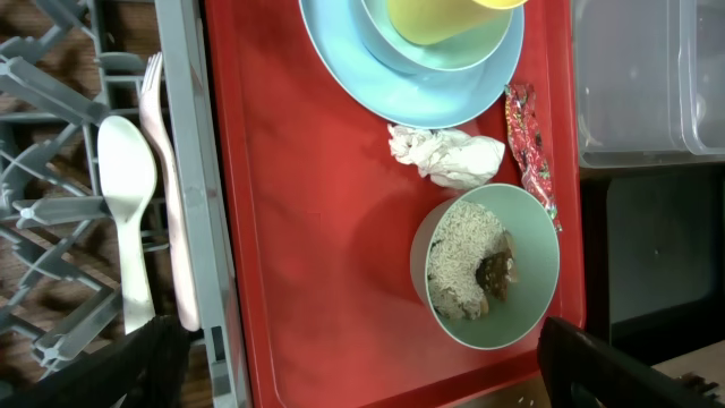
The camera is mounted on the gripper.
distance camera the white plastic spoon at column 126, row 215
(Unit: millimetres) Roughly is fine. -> 193
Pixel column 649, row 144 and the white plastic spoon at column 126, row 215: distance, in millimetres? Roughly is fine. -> 360
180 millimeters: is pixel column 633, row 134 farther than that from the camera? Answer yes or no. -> Yes.
